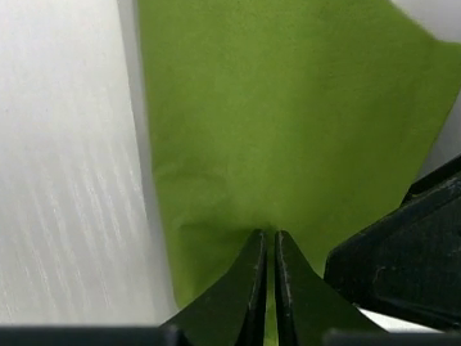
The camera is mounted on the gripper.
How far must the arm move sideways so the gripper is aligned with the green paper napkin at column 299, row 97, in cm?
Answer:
Right: 1.0 cm.
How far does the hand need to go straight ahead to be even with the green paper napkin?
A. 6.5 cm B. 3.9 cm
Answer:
B
